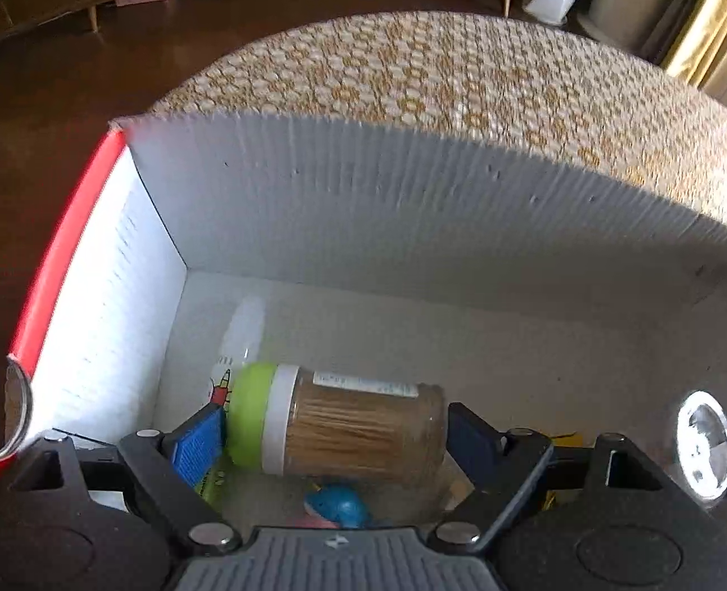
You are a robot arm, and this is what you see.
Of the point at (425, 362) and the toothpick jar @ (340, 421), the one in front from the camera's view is the toothpick jar @ (340, 421).
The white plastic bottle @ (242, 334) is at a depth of 8 inches.
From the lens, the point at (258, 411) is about 5 inches away.
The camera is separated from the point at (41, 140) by 36 inches.
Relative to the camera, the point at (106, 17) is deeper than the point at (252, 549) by 44 inches.
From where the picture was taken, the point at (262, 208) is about 6 inches away.
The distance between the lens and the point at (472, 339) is 8 inches.
